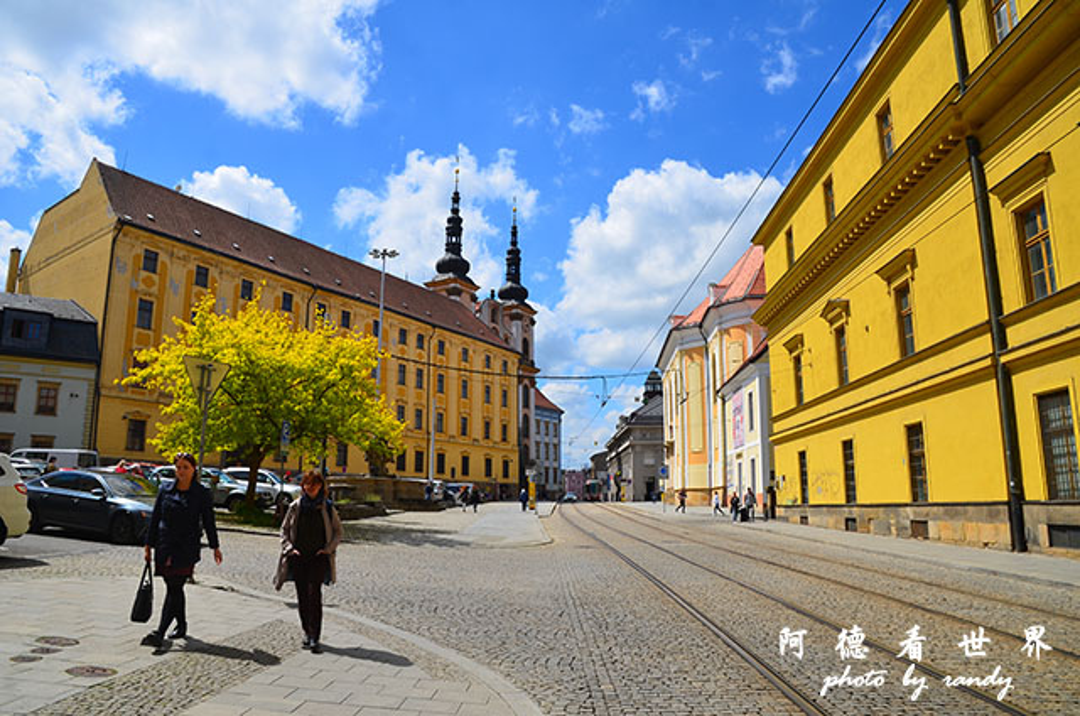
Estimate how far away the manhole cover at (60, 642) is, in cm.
618.0
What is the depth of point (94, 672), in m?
5.395
